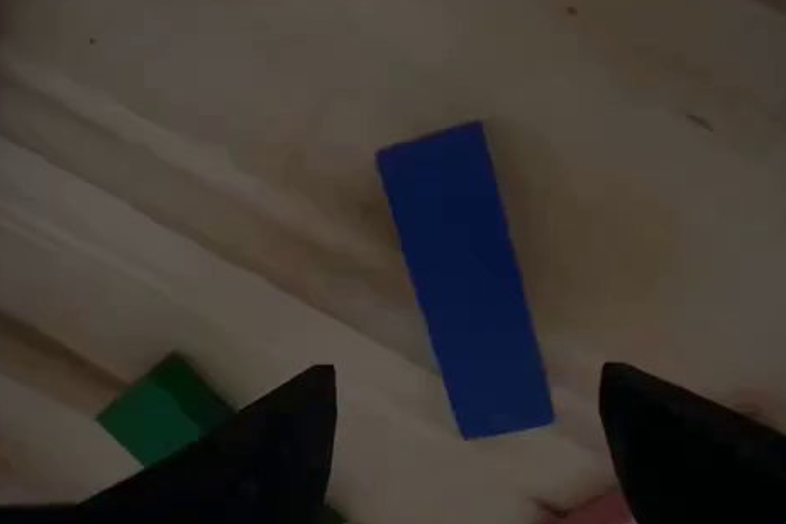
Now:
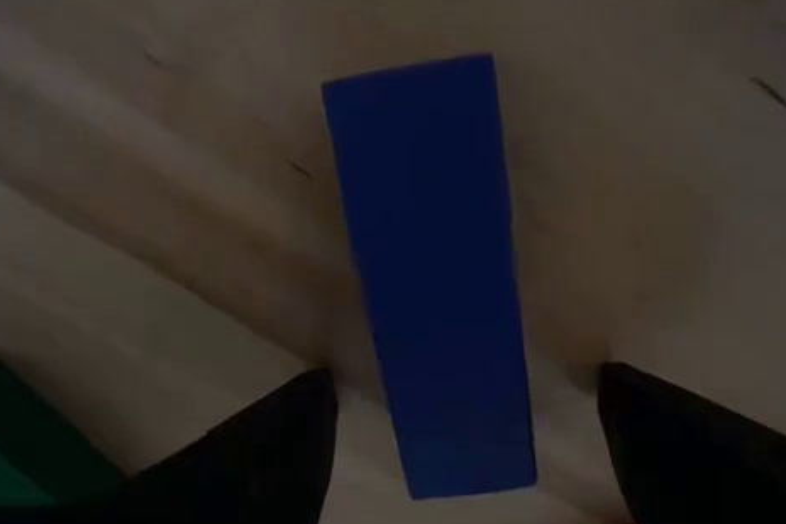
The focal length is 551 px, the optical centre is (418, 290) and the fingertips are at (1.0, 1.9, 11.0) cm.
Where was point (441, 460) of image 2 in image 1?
[483, 407]
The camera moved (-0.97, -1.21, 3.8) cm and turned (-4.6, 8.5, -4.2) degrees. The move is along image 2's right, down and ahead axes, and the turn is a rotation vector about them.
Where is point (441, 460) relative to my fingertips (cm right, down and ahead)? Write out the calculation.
Match in image 1: (483, 407)
Lens distortion: small
Corrected for the turn = (483, 407) rotated by (4.6, -8.5, 4.2) degrees = (394, 362)
Shift in y = 362 − 460 = -98 px
Pixels from centre = 362 − 290 = 72 px
Depth = (focal length × move down − pixels from centre × move ahead) / shift = (551 × (-1.21) − 72 × 3.8) / (-98) = (-666.71 − 273.6) / (-98) = -940.31 / (-98) = 9.6 cm
Right of the camera = (x − centre x) × depth / focal length = (441 − 418) × 9.6 / 551 = 0.4 cm
Down from the camera = (y − centre y) × depth / focal length = (460 − 290) × 9.6 / 551 = 3.0 cm
Offset = (right, down, depth) − fingertips = (0.4, 3.0, 9.6) − (1.0, 1.9, 11.0) = (-0.6, 1.1, -1.4) cm
Between the fingers? yes
